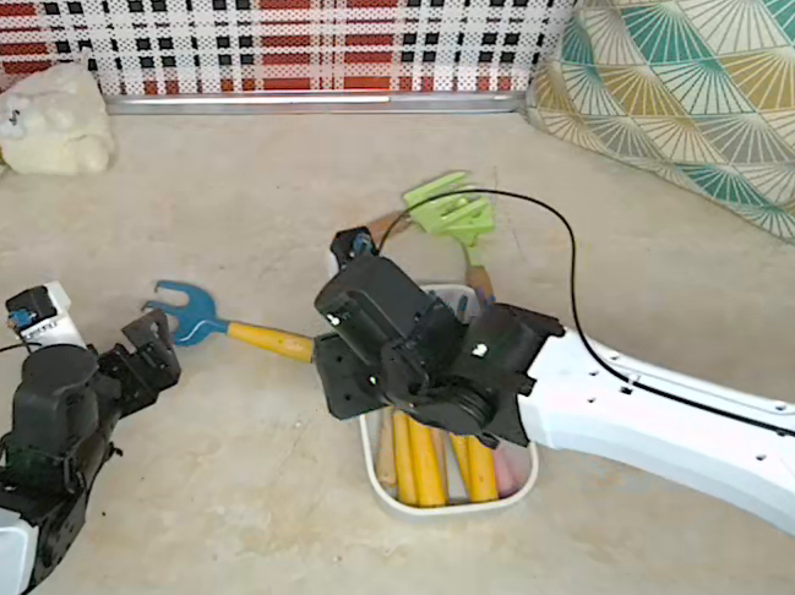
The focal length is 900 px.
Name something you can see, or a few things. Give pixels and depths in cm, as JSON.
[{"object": "white plush dog toy", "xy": [56, 119], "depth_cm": 106.7}]
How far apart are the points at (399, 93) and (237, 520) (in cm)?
64.9
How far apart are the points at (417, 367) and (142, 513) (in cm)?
41.7
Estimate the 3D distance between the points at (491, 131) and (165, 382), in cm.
61.3
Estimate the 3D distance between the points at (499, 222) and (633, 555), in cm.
40.5
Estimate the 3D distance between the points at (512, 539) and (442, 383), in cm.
36.8
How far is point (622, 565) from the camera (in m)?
0.857
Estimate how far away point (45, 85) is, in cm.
112.3
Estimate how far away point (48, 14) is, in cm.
117.9
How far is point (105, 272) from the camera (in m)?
1.076
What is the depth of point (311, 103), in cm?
129.0
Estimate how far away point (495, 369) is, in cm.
57.2
